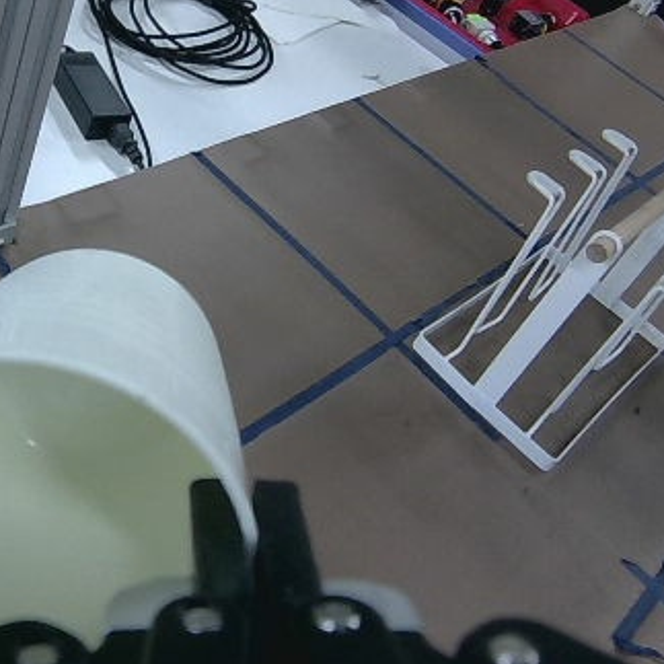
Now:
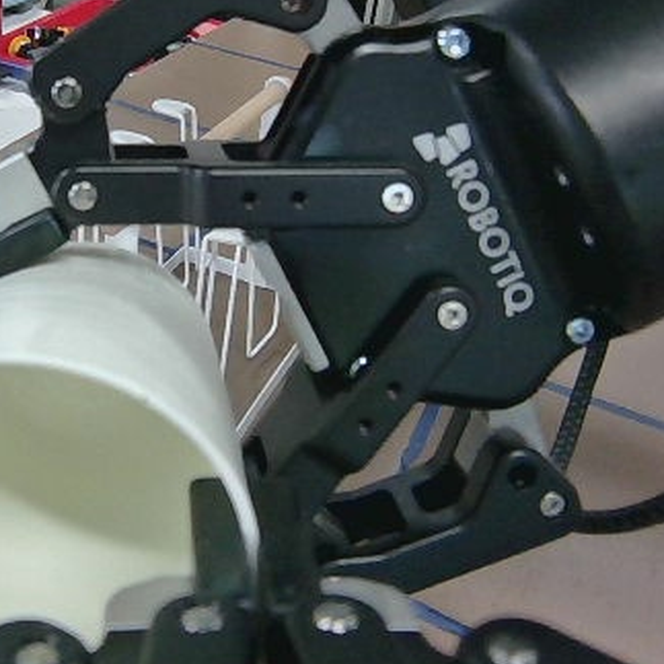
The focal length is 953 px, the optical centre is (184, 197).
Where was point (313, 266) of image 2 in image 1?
moved
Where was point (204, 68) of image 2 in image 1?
[571, 62]
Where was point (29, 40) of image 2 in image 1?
out of view
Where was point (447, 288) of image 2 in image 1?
out of view
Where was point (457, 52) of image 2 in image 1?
out of view
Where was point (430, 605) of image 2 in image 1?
out of view
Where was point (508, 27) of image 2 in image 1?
out of view
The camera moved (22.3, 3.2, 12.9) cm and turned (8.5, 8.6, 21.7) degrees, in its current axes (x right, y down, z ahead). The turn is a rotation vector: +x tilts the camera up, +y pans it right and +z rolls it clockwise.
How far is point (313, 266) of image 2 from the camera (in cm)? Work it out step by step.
Match in image 1: it moved, so can't triangulate
Depth ≈ 17.8 cm
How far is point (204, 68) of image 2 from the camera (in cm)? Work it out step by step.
Match in image 1: (571, 62)
Lens distortion: small
With the camera's turn undone = (571, 62) rotated by (-8.5, -8.6, -21.7) degrees = (364, 105)
Shift in x = 364 - 204 = 160 px
Pixels from centre = 364 - 184 = 180 px
Depth = (focal length * move right - pixels from centre * move ahead) / shift = (953 * 22.3 - 180 * 12.9) / 160 = (21251.9 - 2322) / 160 = 18929.9 / 160 = 118.3 cm
